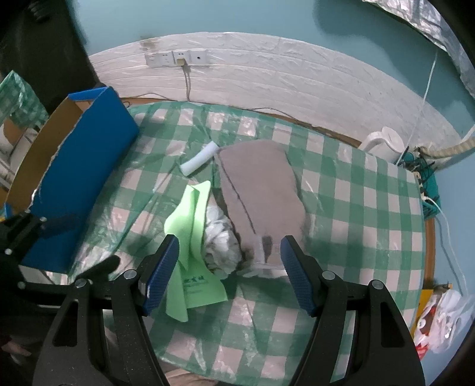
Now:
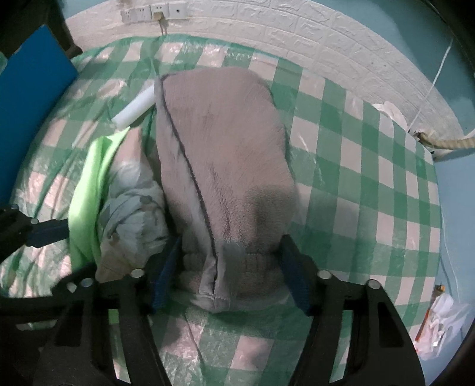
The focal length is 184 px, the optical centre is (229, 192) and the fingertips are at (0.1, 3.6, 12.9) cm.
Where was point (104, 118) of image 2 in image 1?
[176, 172]
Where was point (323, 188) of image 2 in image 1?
[322, 214]
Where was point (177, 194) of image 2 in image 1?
[238, 221]
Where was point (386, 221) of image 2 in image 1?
[370, 231]
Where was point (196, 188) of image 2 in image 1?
[249, 218]
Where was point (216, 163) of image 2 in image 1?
[259, 203]
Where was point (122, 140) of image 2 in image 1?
[206, 193]
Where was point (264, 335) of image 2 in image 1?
[295, 306]
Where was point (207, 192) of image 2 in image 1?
[257, 220]
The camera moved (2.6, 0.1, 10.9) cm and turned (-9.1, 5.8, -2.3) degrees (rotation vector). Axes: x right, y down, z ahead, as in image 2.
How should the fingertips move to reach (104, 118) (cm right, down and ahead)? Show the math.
Same point in image 1: (176, 172)
Lens distortion: too large to triangulate
Depth by eye ~ 15.0 cm
Right of the camera ~ -13.4 cm
Down from the camera ~ -7.9 cm
From the fingertips = (right, down, depth) - fingertips = (-13.4, -7.9, 15.0) - (0.1, 3.6, 12.9) = (-13.5, -11.5, 2.1) cm
Between the fingers? no
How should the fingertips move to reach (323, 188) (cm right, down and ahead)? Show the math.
Same point in image 1: (322, 214)
Lens distortion: too large to triangulate
Depth by eye ~ 15.4 cm
Right of the camera ~ 8.6 cm
Down from the camera ~ -0.4 cm
From the fingertips = (right, down, depth) - fingertips = (8.6, -0.4, 15.4) - (0.1, 3.6, 12.9) = (8.5, -4.0, 2.5) cm
Between the fingers? no
